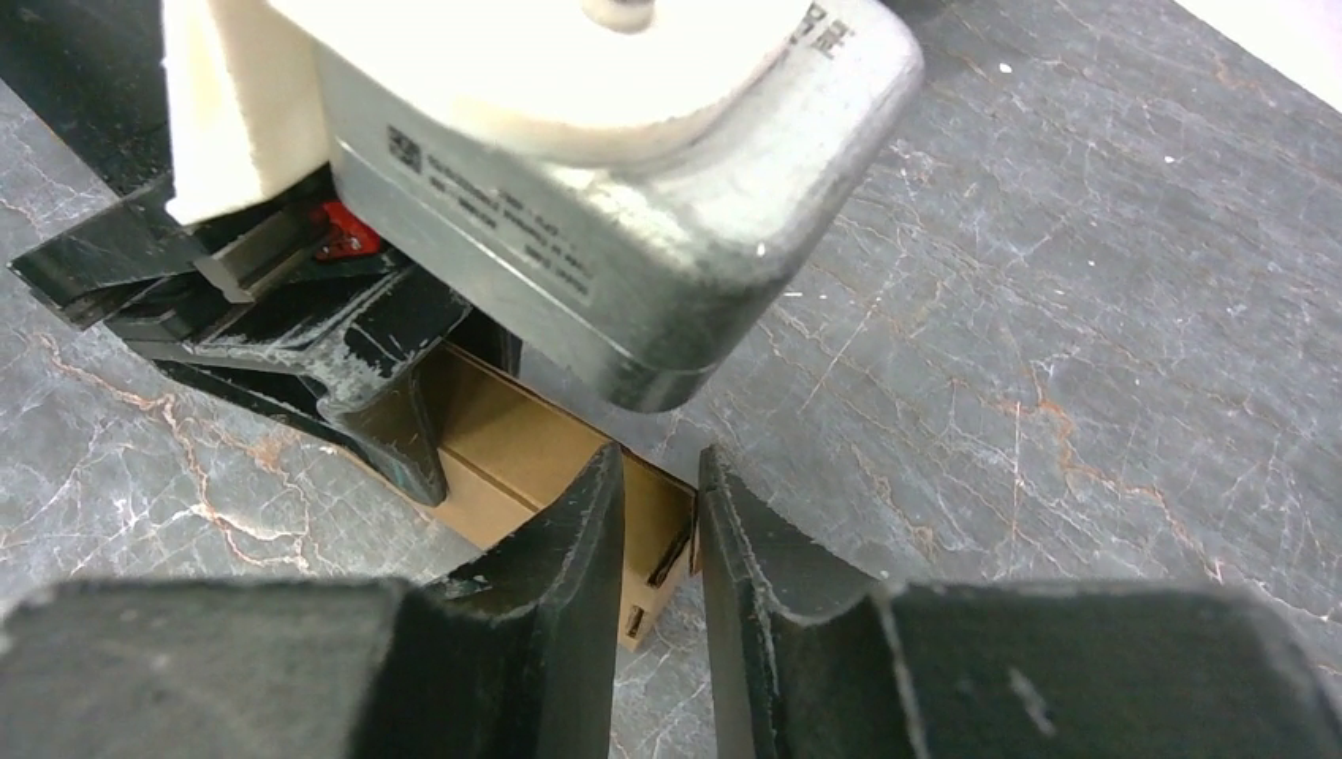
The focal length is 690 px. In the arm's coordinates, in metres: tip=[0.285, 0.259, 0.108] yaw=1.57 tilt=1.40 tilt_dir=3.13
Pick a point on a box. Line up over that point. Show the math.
Box: at (515, 443)
Going straight down, the gripper lands at: (656, 476)
Error right in the image ≈ -0.034 m
Error up in the image ≈ 0.009 m
Image right, in the arm's axes = (cos(yaw), sin(yaw)) = (cos(1.57), sin(1.57)) = (0.001, 1.000)
Image up, in the arm's axes = (-sin(yaw), cos(yaw)) = (-1.000, 0.001)
Move = error right × image right + error up × image up = -0.034 × (0.001, 1.000) + 0.009 × (-1.000, 0.001) = (-0.009, -0.034) m
New position = tip + move = (0.285, 0.259) + (-0.009, -0.034) = (0.276, 0.225) m
Distance to move = √((-0.009)² + (-0.034)²) = 0.035 m
Already lined up (within 0.02 m)? 0.035 ≥ 0.02, so no
